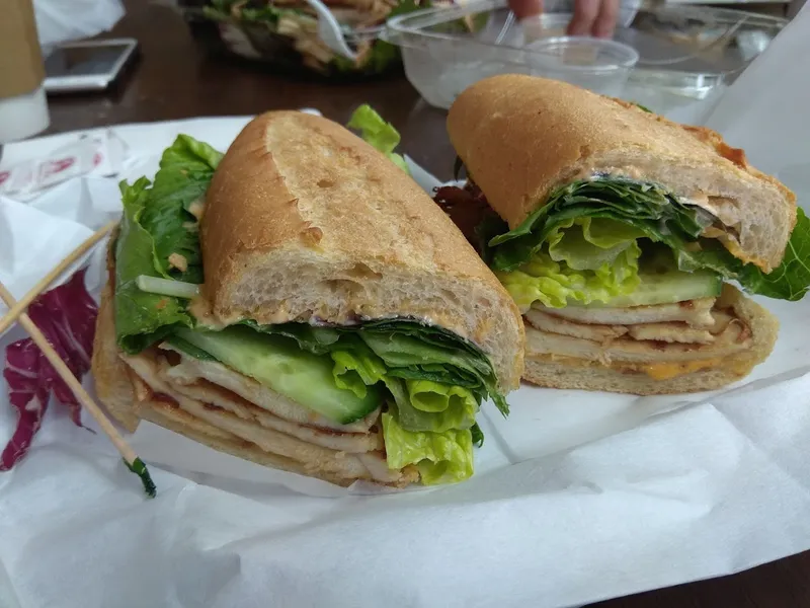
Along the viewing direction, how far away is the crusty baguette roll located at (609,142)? About 30.7 centimeters
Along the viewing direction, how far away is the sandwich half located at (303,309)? About 27.6 centimeters
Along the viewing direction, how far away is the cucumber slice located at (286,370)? About 28.1 centimeters
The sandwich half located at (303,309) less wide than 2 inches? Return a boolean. False
